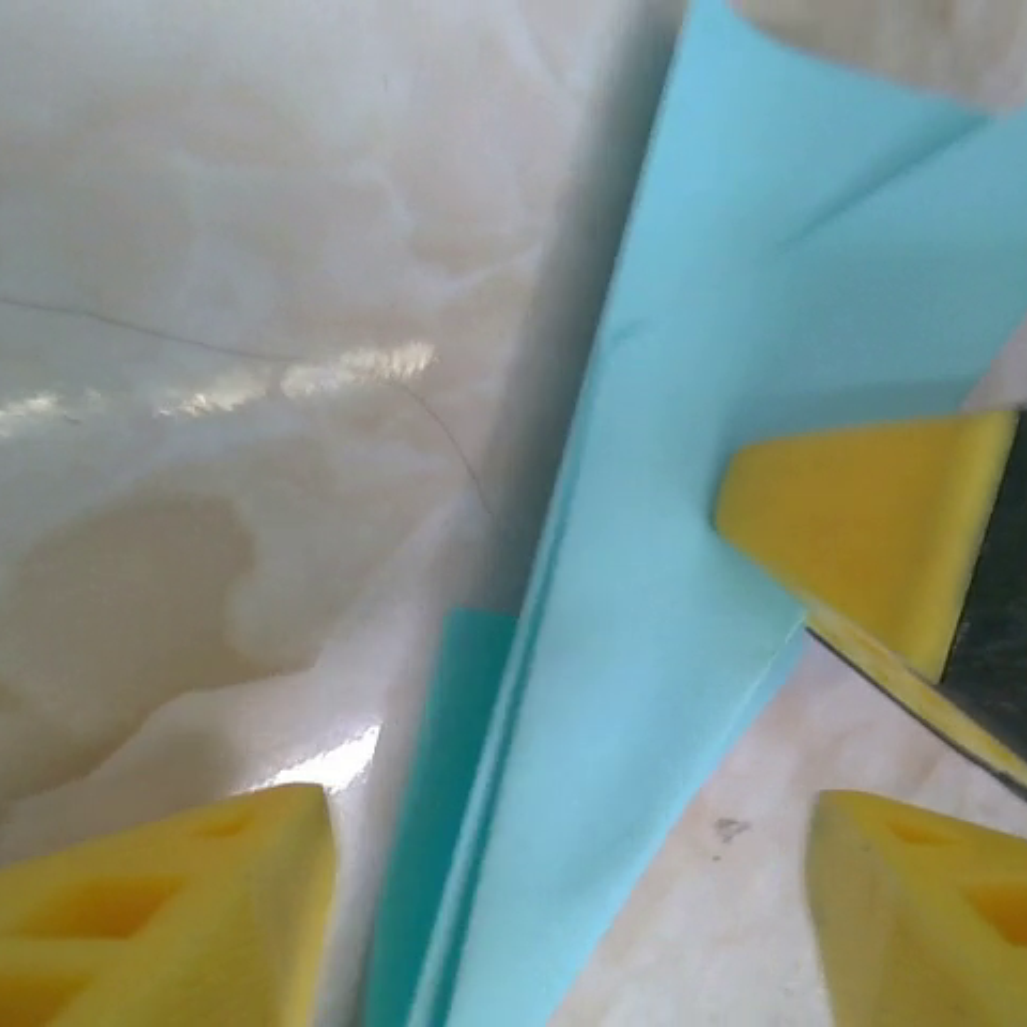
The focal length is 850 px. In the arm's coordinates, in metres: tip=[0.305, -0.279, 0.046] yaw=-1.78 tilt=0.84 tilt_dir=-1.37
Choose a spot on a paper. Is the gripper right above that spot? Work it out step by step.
Paper: at (844, 236)
Where the gripper would land: (405, 743)
Error right in the picture ≈ 0.072 m
Error up in the picture ≈ 0.074 m
Picture right, in the arm's axes = (cos(yaw), sin(yaw)) = (cos(-1.78), sin(-1.78)) = (-0.208, -0.978)
Picture up, in the arm's axes = (-sin(yaw), cos(yaw)) = (0.978, -0.208)
Move = error right * picture right + error up * picture up = 0.072 * (-0.208, -0.978) + 0.074 * (0.978, -0.208) = (0.057, -0.086) m
Goal = tip + move = (0.305, -0.279) + (0.057, -0.086) = (0.362, -0.365) m
Distance to move = sqrt(0.057^2 + (-0.086)^2) = 0.103 m
Lined up (within 0.02 m)? 0.103 >= 0.02, so no
